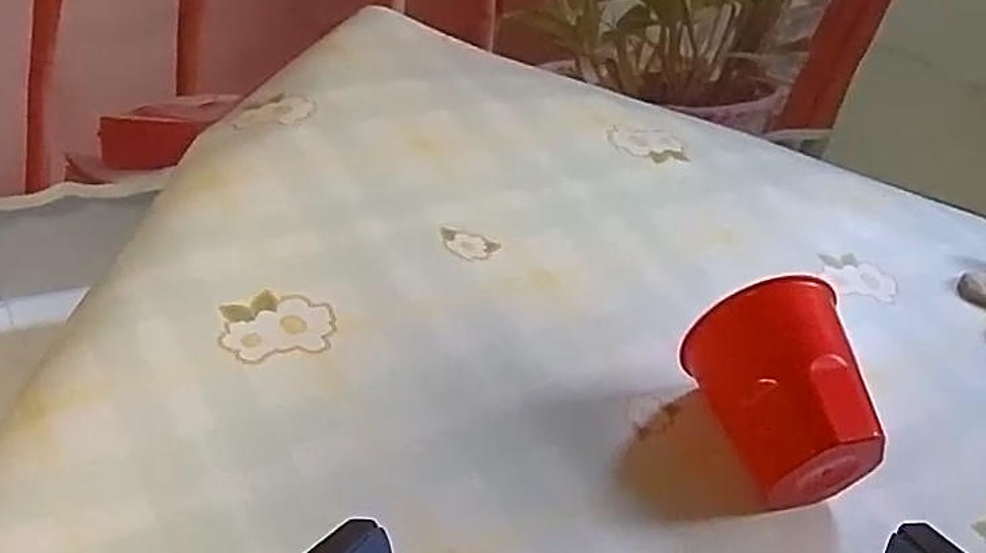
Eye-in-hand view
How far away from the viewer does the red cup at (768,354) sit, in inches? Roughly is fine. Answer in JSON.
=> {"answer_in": 14}
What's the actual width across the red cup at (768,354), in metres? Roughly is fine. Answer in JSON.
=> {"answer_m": 0.05}
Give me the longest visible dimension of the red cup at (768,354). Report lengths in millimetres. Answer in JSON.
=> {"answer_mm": 82}
